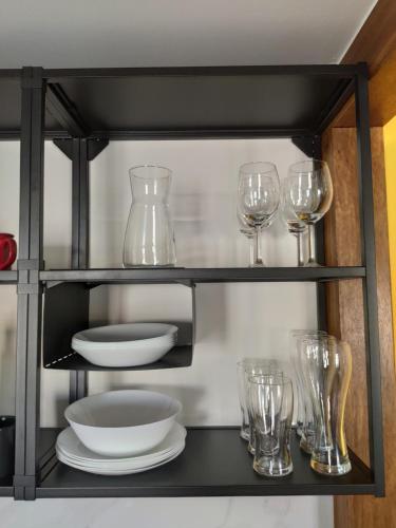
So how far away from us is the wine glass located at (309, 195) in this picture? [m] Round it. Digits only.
1.01
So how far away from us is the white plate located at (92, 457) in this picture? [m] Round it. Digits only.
0.97
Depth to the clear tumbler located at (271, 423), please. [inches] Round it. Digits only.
38
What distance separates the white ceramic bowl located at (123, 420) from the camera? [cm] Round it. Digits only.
111
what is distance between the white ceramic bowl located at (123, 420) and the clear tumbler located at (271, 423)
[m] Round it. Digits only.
0.31
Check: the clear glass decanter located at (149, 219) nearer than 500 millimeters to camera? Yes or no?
No
